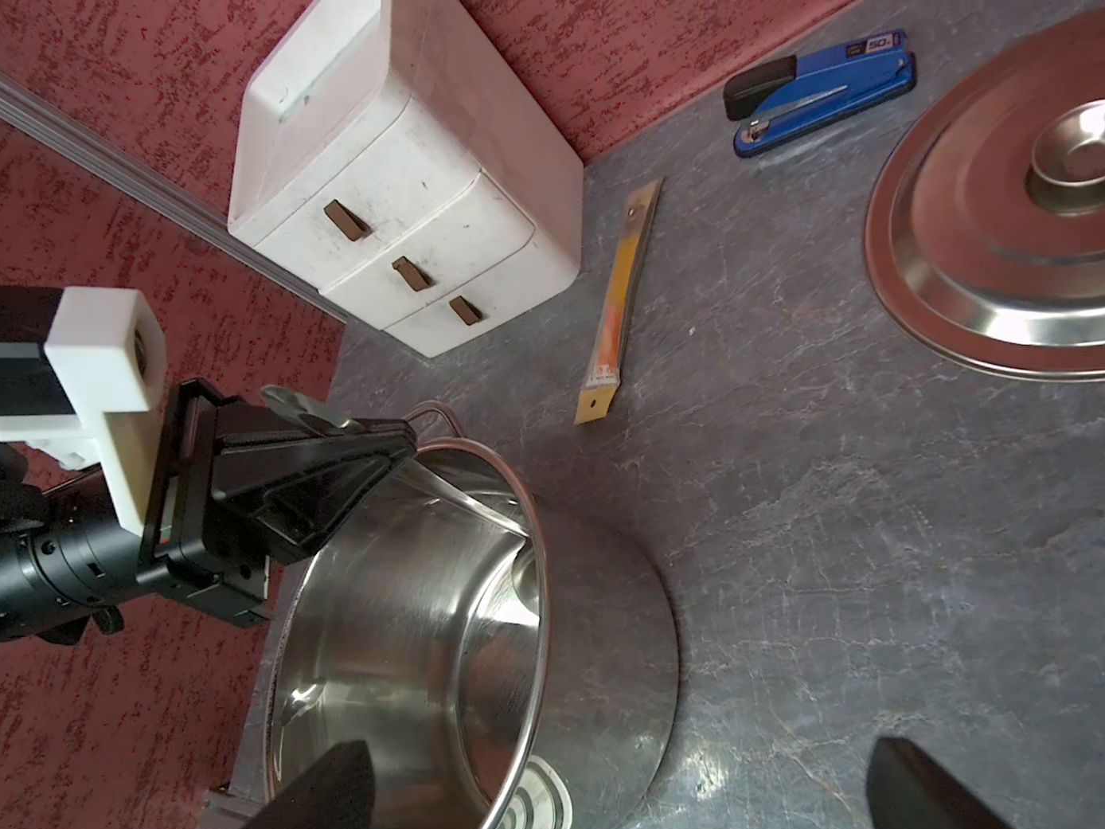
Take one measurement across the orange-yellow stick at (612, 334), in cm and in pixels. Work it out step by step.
Physical size ≈ 25.6 cm
Opposite edges: (592, 422), (649, 182)
Apparent size = √((649 − 592)² + (422 − 182)²) = 247 px
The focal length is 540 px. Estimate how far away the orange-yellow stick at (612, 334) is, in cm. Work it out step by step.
Distance from the camera = focal length × physical size ÷ apparent size = 540 × 25.6 ÷ 247 = 56.0 cm
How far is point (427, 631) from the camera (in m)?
0.49
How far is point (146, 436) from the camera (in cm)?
22.0
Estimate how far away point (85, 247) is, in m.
0.69
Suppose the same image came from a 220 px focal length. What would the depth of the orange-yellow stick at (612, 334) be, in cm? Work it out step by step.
Distance from the camera = focal length × physical size ÷ apparent size = 220 × 25.6 ÷ 247 = 22.8 cm
